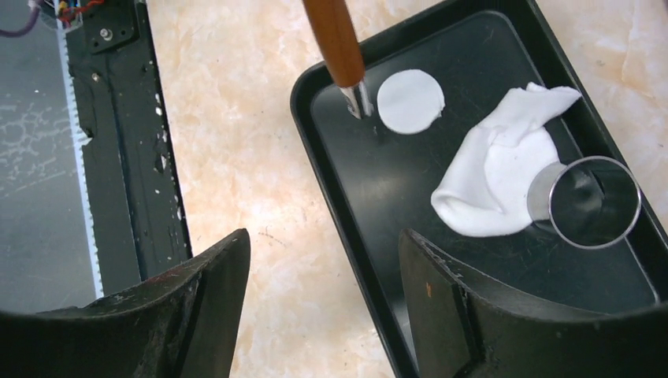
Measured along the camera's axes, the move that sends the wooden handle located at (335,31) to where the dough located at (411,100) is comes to 7.5cm to the right, 0.4cm down and 13.6cm forward.
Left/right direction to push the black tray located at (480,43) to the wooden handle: left.
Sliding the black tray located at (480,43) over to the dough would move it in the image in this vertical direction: down.
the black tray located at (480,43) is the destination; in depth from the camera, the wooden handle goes farther
